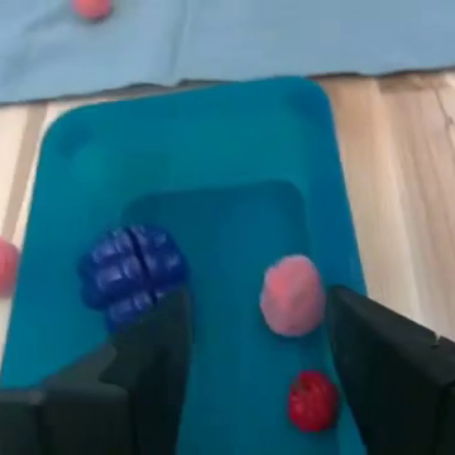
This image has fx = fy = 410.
Which way should the red strawberry near x=312, y=391 be pushed to move it toward the nearest side edge of the photo, left or right?
Options: right | left
right
If the image were cropped to keep only x >= width / 2, would the red strawberry near x=312, y=391 be cut out?
Options: yes | no
no
